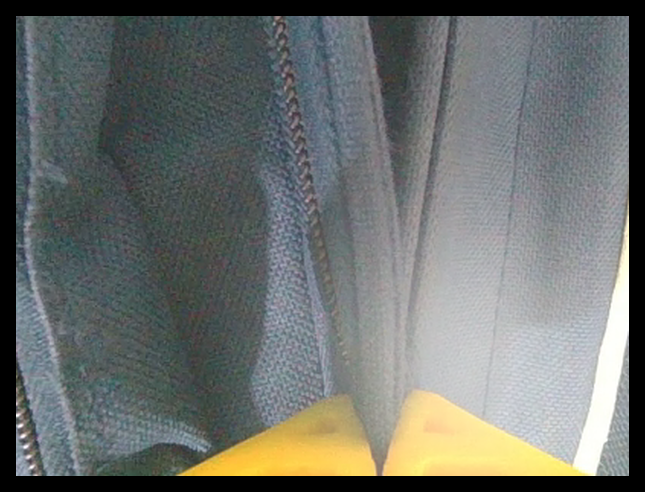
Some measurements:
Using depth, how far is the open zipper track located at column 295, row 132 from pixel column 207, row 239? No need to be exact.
27 millimetres

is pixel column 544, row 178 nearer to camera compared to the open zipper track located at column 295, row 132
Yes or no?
No

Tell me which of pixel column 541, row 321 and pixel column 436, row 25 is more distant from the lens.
Pixel column 541, row 321

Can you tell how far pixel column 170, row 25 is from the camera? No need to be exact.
95 millimetres

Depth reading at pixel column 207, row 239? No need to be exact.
100 millimetres

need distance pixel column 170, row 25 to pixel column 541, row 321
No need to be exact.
82 millimetres

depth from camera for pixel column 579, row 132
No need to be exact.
107 millimetres

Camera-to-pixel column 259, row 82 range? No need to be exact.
97 millimetres

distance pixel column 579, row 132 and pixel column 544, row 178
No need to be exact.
11 millimetres

